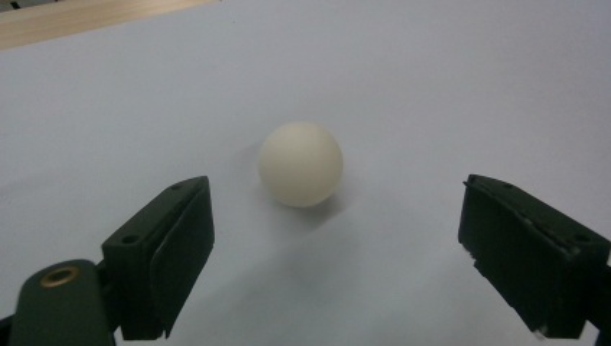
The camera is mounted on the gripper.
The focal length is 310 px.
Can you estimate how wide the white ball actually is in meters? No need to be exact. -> Approximately 0.04 metres
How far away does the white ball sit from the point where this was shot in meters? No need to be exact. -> Approximately 0.13 metres
